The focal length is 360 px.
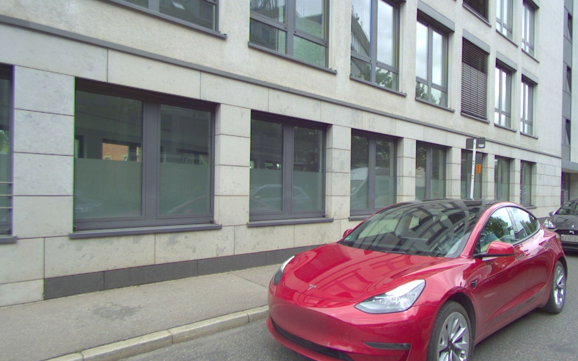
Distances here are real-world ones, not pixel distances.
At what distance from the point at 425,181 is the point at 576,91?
21060 millimetres

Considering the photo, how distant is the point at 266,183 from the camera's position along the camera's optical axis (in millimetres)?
6947

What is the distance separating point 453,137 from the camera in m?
11.2

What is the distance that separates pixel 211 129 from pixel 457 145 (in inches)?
331

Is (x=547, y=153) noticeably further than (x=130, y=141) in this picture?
Yes

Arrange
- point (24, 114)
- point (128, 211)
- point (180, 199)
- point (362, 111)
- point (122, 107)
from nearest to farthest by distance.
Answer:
point (24, 114), point (128, 211), point (180, 199), point (122, 107), point (362, 111)

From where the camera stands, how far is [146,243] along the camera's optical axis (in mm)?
5363

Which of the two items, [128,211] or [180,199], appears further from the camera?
[180,199]

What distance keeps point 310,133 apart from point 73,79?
6.71 meters

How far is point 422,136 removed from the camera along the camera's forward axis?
33.0 feet

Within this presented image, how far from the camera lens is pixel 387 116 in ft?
29.6

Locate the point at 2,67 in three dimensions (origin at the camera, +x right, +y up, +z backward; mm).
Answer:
(-3468, 1315, -4532)

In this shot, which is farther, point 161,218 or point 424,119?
point 424,119

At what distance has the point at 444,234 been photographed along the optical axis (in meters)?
5.50

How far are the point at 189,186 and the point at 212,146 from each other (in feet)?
2.56

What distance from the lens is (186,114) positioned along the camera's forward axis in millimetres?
8093

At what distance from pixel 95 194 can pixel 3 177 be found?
1.02 m

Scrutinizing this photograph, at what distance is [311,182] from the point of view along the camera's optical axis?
771cm

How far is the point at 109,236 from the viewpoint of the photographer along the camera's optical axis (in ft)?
16.6

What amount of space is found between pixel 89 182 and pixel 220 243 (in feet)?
7.00

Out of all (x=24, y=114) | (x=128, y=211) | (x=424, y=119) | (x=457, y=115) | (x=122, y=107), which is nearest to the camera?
(x=24, y=114)

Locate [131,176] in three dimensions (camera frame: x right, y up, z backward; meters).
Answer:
(-2.34, 0.05, -5.46)

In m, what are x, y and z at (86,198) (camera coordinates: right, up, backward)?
(-2.80, -0.24, -5.10)
